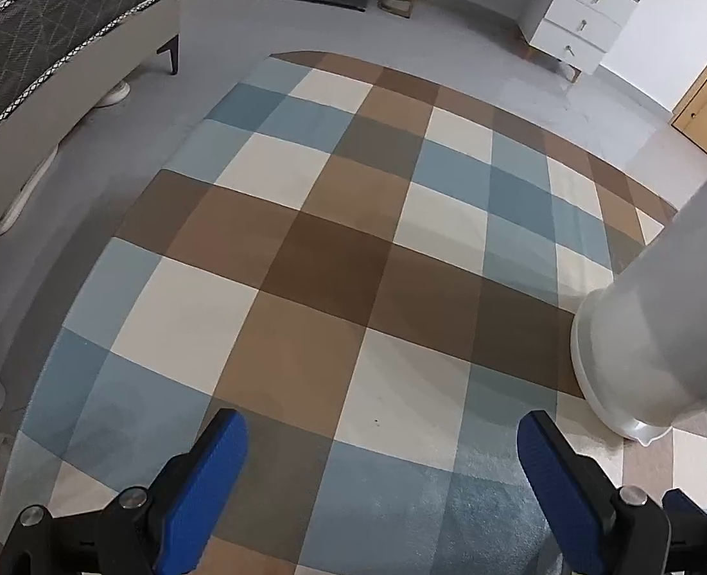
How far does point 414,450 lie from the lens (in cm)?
18.4

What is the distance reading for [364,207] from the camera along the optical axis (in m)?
0.262

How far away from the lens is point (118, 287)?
0.198 metres

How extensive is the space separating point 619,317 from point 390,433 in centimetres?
14.3

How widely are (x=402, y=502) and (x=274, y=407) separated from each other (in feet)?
0.253

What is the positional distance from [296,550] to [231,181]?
0.732 ft

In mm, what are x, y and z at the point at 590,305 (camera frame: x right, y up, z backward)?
(154, -10, -226)

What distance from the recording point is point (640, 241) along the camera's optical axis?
326 mm

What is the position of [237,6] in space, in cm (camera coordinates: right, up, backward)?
(-47.2, 110.6, -121.7)

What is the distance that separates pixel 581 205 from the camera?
32.7 centimetres

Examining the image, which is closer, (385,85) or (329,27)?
(385,85)

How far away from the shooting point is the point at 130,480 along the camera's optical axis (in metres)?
0.149

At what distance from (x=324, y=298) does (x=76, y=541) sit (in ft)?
0.579

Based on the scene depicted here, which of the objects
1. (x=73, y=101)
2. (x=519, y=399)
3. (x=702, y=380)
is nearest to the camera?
(x=702, y=380)

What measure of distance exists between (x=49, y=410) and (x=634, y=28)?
2577mm

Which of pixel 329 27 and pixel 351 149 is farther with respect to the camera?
pixel 329 27

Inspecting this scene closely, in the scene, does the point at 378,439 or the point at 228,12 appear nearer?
the point at 378,439

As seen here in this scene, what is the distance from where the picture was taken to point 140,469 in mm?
153

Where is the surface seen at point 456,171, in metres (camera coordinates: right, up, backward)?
(0.083, 0.095, -0.305)

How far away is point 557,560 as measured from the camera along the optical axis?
0.522 ft

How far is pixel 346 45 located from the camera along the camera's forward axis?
1133mm

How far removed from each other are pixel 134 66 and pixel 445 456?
0.940 metres

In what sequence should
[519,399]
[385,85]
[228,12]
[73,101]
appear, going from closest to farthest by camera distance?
[519,399], [385,85], [73,101], [228,12]
